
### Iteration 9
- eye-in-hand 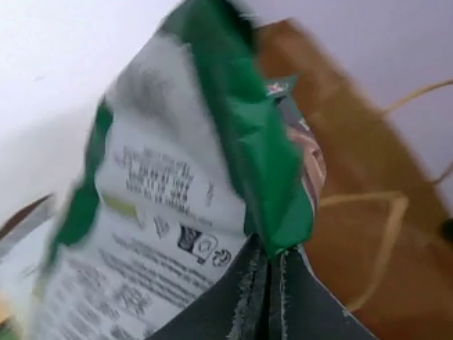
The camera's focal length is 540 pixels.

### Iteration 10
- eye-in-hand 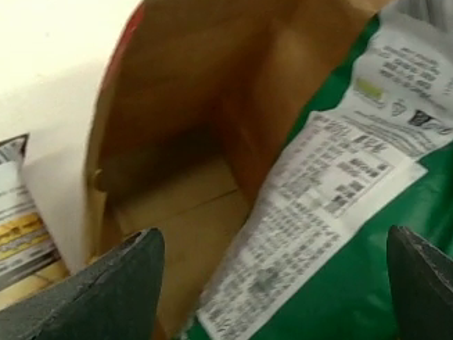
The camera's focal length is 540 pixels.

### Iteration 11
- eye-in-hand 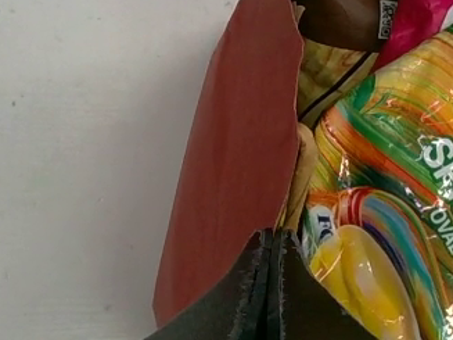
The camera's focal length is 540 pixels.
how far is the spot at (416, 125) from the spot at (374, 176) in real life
21mm
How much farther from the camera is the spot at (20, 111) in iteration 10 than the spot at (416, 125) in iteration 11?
310mm
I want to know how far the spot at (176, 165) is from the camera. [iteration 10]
483mm
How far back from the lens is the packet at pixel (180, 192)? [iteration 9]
151mm
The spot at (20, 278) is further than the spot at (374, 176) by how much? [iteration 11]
177mm
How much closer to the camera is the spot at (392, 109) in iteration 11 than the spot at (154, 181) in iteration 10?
306mm
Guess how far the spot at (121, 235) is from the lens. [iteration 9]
174mm
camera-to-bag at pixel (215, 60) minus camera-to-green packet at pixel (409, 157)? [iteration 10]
169mm
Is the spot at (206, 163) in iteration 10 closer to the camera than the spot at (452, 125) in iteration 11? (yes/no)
no
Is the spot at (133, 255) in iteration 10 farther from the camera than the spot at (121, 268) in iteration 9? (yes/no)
no
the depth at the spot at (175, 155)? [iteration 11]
374mm
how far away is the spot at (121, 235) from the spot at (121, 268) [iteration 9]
11mm
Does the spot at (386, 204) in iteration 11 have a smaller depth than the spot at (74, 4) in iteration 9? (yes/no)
yes
